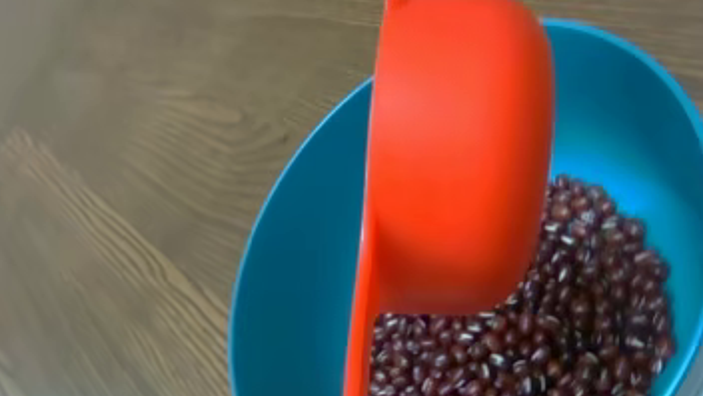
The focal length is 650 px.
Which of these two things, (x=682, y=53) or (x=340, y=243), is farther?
(x=682, y=53)

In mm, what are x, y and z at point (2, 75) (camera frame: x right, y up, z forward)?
(-434, 151, 836)

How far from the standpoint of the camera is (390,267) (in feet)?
0.350

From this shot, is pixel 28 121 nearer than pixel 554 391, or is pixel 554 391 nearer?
pixel 554 391

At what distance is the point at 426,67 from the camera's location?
0.103 meters

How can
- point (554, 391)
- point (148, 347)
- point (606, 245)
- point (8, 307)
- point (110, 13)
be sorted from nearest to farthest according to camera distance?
point (554, 391) < point (606, 245) < point (148, 347) < point (8, 307) < point (110, 13)

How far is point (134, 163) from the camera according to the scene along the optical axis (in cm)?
58.4

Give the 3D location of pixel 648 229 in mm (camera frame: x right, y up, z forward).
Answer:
(102, -11, 219)

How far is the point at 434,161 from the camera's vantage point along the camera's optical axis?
101mm

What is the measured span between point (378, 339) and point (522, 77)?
6.42 inches

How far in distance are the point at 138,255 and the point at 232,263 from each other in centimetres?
11.7

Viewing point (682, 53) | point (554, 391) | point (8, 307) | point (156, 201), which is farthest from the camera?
point (8, 307)

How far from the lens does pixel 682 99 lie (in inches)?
6.45

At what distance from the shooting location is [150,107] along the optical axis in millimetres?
616

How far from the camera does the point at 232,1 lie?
0.613 m

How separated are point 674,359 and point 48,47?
0.857 m

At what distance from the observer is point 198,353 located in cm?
40.6

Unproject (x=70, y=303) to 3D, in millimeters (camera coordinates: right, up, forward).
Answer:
(-233, -88, 541)

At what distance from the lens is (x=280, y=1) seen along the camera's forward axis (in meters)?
0.555

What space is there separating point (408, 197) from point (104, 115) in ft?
2.084

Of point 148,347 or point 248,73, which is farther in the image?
point 248,73

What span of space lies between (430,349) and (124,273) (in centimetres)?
34.4

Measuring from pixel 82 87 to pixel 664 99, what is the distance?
70.2 centimetres
